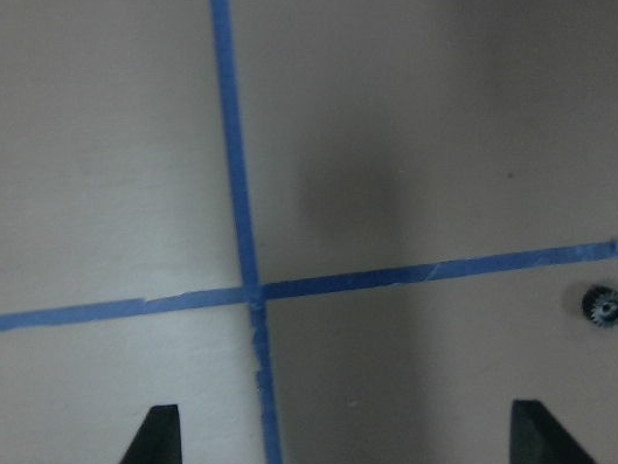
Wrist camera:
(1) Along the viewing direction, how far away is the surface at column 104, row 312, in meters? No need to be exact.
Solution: It's roughly 0.32 meters from the lens.
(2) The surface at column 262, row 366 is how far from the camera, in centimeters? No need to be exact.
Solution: I'd estimate 32 centimeters.
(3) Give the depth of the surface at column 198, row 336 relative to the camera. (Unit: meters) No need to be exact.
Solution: Somewhere near 0.32 meters.
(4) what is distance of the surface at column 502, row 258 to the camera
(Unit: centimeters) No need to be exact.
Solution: The surface at column 502, row 258 sits about 31 centimeters away.
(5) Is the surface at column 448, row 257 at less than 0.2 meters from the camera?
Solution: No
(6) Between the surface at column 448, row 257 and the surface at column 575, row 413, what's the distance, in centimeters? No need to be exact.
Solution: Looks like 13 centimeters.
